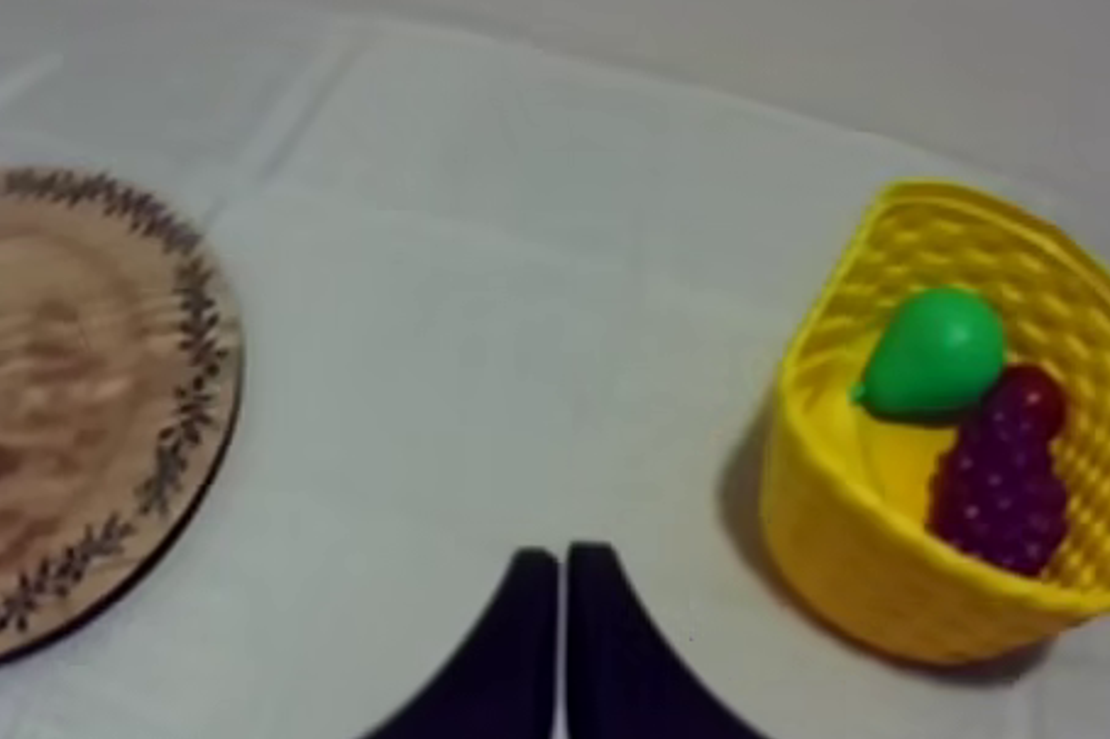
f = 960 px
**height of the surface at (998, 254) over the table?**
About 7.7cm.

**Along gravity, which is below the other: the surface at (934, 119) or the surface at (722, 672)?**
The surface at (722, 672).

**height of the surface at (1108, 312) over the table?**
About 8.4cm.

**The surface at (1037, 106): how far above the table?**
About 6.0cm.

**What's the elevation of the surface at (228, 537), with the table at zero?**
About 0.0cm.

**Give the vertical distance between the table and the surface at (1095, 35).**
About 12.6cm.

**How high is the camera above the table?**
About 36.2cm.

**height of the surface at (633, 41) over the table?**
About 1.6cm.

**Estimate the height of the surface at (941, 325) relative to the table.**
About 5.2cm.

